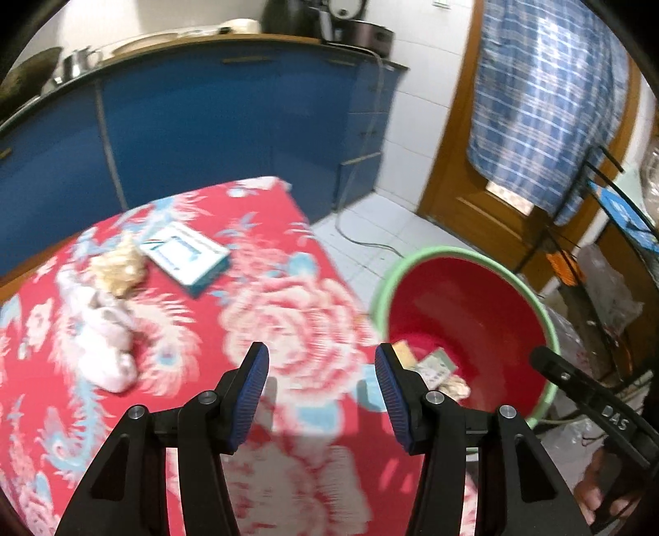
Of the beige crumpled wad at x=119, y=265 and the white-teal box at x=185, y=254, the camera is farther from the white-teal box.
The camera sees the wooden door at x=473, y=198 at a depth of 108.5 centimeters.
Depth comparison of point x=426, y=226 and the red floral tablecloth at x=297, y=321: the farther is point x=426, y=226.
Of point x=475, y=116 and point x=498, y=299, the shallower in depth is point x=498, y=299.
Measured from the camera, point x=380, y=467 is 12.9 centimeters away.
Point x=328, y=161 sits 95.4 centimeters from the camera.
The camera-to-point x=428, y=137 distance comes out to 105.6 centimeters.
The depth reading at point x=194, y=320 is 18.5 centimeters.
